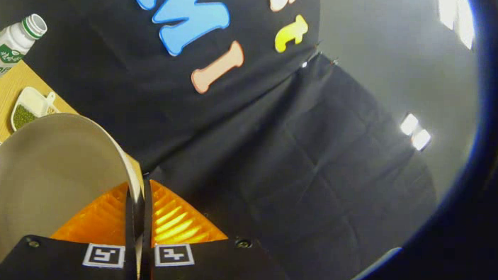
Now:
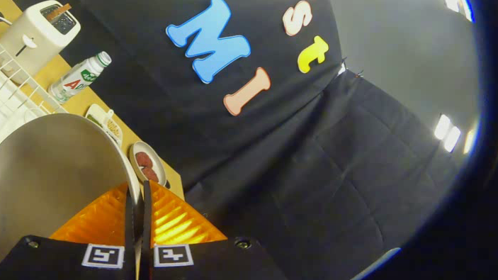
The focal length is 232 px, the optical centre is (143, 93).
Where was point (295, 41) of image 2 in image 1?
[277, 17]
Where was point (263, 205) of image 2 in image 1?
[228, 194]
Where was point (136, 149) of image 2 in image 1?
hidden
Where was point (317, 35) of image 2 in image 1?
[299, 15]
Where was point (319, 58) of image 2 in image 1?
[296, 39]
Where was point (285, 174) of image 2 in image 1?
[252, 162]
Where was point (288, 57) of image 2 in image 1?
[267, 34]
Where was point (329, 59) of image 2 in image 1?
[306, 40]
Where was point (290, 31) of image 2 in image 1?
[275, 6]
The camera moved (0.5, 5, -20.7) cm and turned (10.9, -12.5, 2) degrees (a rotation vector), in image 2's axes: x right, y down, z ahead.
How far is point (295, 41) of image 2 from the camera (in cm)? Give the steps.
In image 1: (277, 17)
Lens distortion: too large to triangulate
Depth ≈ 104.3 cm
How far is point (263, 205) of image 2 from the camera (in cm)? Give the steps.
In image 1: (228, 194)
Lens distortion: too large to triangulate
Depth ≈ 93.5 cm
